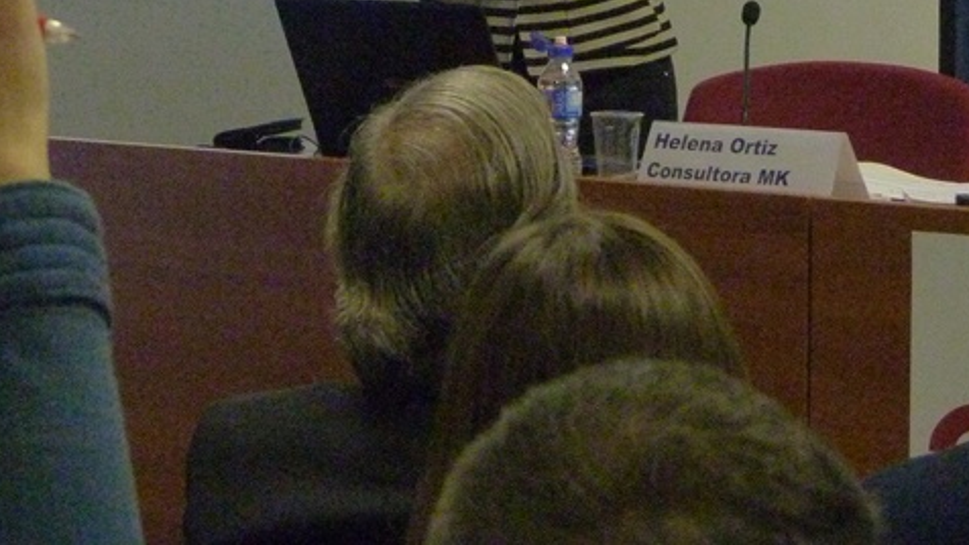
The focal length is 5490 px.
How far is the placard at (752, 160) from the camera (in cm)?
702.9
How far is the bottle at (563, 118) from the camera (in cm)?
723.9
